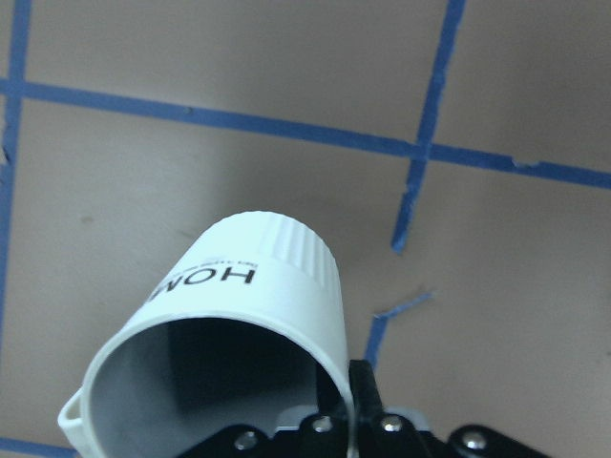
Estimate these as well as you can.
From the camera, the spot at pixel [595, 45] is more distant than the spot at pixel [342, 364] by eleven centimetres.
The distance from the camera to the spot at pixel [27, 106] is twenty-six centimetres.
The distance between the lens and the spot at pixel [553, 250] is twenty-seven centimetres.
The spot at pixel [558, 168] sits twenty-six centimetres from the camera.
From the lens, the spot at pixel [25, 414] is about twenty-nine centimetres away.
